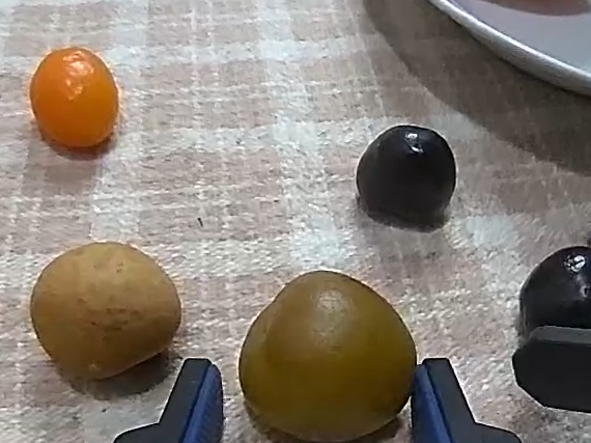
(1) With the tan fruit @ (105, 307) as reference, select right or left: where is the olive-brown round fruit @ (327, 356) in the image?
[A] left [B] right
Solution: [B] right
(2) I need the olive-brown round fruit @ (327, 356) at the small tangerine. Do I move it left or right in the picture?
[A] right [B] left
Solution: [B] left
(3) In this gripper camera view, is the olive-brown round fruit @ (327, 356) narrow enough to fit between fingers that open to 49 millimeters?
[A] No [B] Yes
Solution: [B] Yes
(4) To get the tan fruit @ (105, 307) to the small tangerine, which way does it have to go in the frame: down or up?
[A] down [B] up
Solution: [B] up
